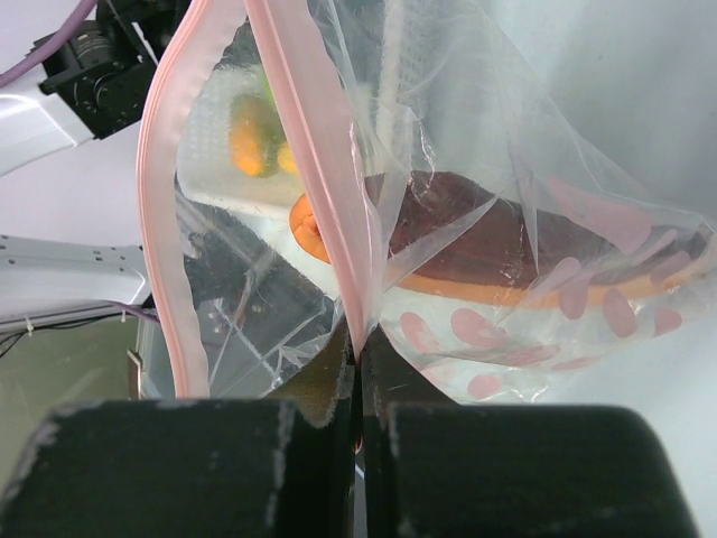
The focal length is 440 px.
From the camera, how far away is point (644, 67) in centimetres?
30.3

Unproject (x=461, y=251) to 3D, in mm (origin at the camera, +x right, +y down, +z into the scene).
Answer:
(79, -12, 357)

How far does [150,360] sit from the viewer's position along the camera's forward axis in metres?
0.960

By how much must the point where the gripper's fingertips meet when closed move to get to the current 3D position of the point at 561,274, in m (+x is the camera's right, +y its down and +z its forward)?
(0.155, -0.011, 0.189)

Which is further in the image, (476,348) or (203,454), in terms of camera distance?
(476,348)

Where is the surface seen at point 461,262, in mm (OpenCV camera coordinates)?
(79, -3, 355)

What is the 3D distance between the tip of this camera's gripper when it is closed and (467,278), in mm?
222

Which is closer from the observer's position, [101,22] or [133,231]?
[101,22]

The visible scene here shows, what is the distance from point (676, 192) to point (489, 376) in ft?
0.639

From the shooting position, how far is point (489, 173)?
36.8 cm

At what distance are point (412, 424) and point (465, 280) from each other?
1.083 feet

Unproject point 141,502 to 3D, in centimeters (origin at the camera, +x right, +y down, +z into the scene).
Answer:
(-1.5, 1.7, 3.0)

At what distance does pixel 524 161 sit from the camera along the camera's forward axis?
35.7cm

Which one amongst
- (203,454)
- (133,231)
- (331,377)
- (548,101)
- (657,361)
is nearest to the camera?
(203,454)

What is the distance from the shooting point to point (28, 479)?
0.031 metres

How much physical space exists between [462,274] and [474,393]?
0.109 m

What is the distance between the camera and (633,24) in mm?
305

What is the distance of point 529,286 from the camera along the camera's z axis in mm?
346

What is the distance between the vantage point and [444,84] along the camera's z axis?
0.380m

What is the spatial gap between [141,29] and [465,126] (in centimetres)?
27.0

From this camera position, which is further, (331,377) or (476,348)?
(476,348)

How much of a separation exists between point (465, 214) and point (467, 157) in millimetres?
52

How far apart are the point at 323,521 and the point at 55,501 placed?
0.128ft

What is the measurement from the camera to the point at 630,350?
1.067 ft

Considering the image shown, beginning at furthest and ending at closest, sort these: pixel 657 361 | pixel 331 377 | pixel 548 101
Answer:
pixel 548 101 > pixel 657 361 > pixel 331 377

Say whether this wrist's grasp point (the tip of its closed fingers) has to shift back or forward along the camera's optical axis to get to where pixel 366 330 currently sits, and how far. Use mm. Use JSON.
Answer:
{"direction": "back", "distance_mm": 28}

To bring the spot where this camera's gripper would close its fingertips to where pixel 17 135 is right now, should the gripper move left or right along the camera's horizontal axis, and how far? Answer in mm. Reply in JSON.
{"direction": "left", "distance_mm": 267}
